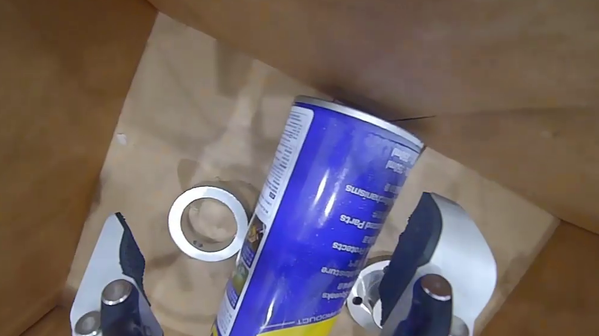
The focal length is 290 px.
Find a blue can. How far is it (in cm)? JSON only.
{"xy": [340, 169], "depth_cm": 12.6}
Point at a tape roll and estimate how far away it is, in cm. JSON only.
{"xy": [196, 249], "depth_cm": 18.9}
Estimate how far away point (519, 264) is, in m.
0.194
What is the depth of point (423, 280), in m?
0.077
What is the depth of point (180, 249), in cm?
19.9
